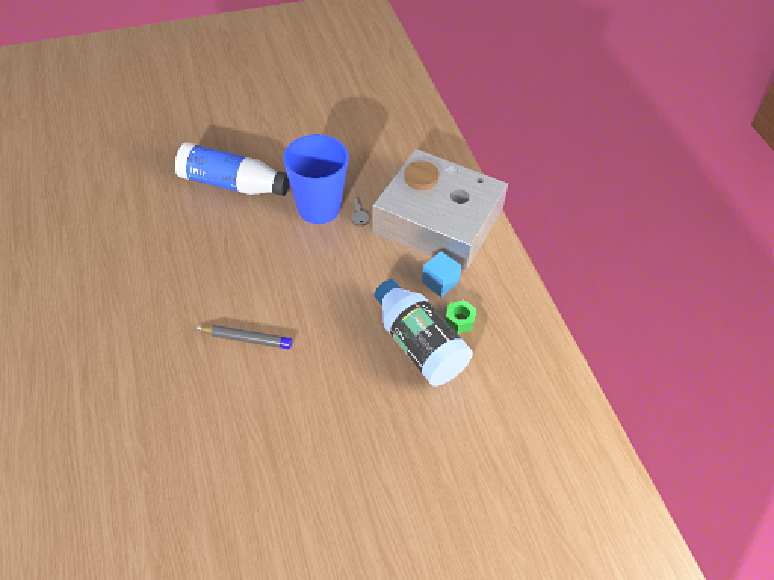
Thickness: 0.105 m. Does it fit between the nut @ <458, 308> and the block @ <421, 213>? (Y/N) N
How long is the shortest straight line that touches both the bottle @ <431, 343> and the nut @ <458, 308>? 0.015 m
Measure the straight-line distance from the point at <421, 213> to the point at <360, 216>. 0.092 m
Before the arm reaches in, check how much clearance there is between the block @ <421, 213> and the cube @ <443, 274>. 0.012 m
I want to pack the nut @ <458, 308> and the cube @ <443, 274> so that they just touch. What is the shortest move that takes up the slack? 0.022 m
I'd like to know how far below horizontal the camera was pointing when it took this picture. 53°
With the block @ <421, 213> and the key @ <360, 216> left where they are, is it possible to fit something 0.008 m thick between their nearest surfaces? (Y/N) Y
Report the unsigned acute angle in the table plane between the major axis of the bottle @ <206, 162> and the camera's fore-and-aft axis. 75°
